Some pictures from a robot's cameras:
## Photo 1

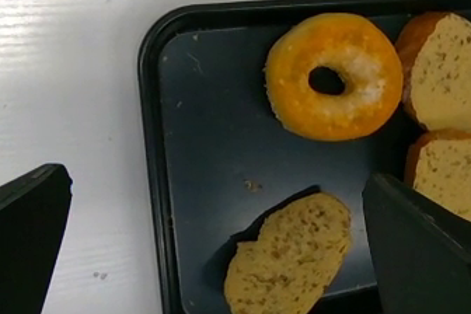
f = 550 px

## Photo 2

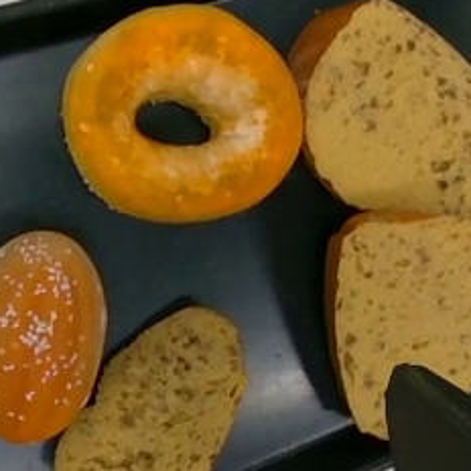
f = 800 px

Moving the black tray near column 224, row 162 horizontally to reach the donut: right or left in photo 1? right
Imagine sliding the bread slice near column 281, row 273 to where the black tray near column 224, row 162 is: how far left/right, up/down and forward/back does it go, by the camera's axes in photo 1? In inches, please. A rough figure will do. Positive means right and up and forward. -1, 3, 0
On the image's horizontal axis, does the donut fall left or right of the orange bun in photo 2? right
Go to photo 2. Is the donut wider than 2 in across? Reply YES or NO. YES
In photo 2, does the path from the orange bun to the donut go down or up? up
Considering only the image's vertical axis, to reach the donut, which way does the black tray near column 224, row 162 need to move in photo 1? up
